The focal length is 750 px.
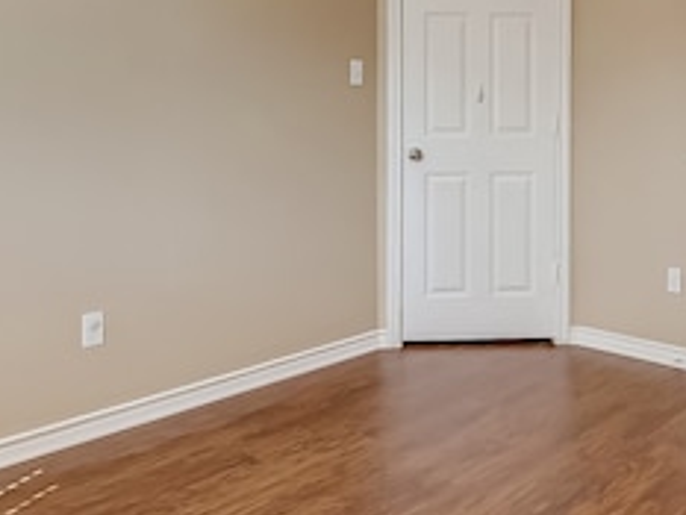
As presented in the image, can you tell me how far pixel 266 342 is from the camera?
334 centimetres

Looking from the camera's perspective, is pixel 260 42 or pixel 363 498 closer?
pixel 363 498

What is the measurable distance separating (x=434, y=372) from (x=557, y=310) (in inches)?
29.2

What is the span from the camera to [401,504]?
2.32 meters

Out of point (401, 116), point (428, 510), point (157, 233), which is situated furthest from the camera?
point (401, 116)

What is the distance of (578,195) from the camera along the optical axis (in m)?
3.54

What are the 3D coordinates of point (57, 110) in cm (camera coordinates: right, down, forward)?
(-92, -51, 263)

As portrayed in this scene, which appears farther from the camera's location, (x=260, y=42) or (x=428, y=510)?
(x=260, y=42)

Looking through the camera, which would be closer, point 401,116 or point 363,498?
point 363,498

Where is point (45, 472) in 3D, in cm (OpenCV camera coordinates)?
(-89, 63, 271)

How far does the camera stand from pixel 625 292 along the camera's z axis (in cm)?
345

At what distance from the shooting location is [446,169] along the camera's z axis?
360 centimetres

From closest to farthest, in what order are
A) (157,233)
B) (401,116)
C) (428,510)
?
(428,510)
(157,233)
(401,116)

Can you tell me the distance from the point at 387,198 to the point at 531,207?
0.71 metres

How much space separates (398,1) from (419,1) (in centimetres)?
10

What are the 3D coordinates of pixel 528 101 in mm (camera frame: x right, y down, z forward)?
(917, -767, 3509)

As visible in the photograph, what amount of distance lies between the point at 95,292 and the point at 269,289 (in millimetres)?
720

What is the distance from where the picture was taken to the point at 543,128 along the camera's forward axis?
352 centimetres

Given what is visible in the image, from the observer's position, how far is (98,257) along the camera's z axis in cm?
283

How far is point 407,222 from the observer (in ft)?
11.9

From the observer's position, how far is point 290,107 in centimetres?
324

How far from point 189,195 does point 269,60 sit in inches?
25.5

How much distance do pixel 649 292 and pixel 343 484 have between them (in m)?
1.73
